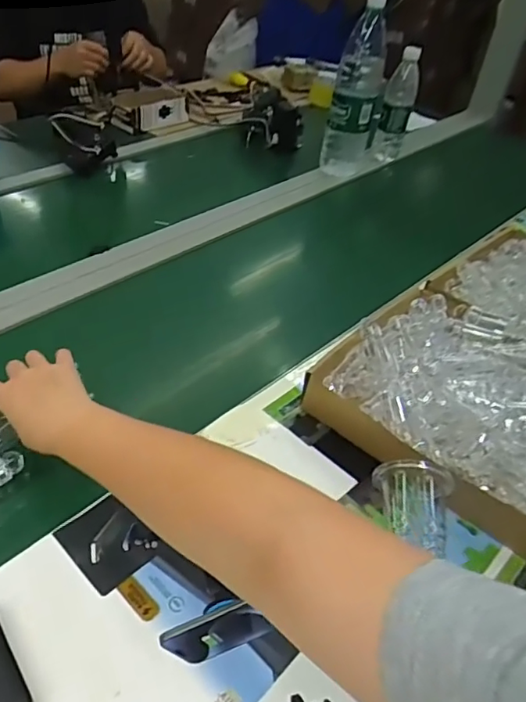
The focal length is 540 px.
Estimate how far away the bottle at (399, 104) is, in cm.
124.6
